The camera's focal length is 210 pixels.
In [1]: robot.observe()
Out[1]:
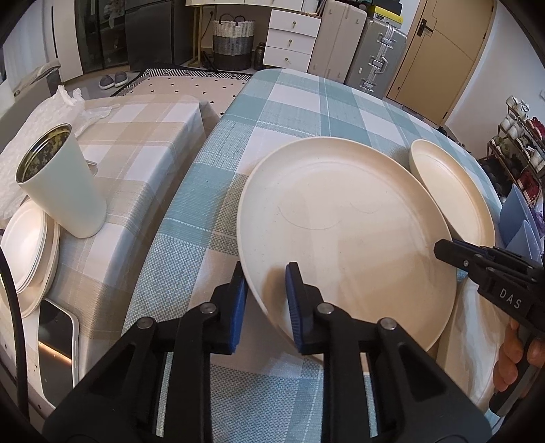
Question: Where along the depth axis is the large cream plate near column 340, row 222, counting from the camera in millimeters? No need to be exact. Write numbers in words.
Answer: One hundred seventy-eight millimetres

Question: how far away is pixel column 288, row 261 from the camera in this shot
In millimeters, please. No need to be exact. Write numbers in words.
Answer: One hundred forty-eight millimetres

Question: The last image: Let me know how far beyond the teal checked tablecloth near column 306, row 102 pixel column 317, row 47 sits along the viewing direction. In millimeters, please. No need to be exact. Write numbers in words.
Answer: One thousand forty-three millimetres

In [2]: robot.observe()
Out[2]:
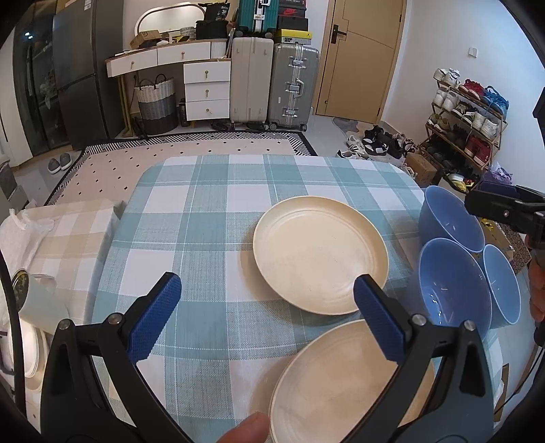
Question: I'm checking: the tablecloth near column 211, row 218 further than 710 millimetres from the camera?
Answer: No

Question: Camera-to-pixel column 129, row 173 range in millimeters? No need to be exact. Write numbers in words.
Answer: One thousand three hundred forty-two millimetres

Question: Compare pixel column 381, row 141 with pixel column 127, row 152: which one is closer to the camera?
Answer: Pixel column 127, row 152

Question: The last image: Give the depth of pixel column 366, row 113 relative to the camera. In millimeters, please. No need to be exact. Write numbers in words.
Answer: Two thousand five hundred forty-eight millimetres

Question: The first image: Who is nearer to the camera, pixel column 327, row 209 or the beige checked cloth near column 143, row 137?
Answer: Pixel column 327, row 209

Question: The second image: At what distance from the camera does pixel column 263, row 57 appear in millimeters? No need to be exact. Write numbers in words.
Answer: One thousand four hundred forty-nine millimetres

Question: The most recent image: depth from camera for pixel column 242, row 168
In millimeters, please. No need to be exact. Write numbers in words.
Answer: Five hundred two millimetres

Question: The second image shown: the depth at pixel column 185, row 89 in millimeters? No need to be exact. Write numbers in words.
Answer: One thousand five hundred sixty-seven millimetres

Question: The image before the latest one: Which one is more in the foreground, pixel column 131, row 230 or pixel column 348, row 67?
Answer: Pixel column 131, row 230

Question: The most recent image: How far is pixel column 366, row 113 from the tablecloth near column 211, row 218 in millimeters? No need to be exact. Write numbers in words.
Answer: Three thousand sixty-four millimetres

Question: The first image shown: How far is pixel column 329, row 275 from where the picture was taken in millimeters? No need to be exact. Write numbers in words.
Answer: One hundred fifty millimetres

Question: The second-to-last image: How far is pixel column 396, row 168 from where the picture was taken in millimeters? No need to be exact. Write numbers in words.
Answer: One hundred ninety-eight millimetres

